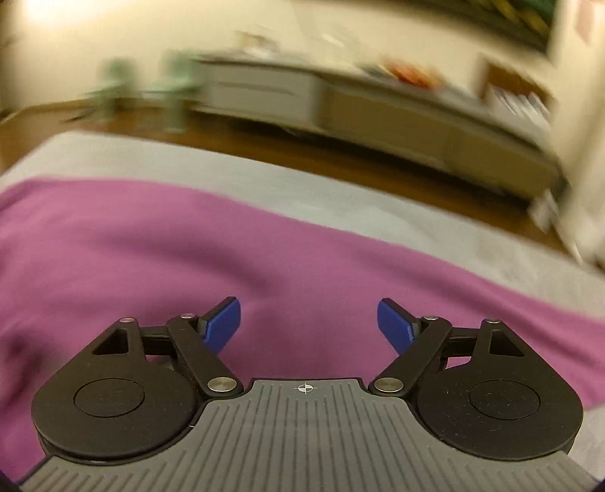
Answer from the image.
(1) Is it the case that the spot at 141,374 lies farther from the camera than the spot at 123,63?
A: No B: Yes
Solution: A: No
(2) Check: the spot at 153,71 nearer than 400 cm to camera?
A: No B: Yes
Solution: B: Yes
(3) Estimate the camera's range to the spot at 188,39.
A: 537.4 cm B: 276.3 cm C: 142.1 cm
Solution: C: 142.1 cm
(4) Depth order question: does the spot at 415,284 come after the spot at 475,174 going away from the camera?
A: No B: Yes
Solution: A: No
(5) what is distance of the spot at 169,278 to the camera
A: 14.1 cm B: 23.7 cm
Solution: B: 23.7 cm
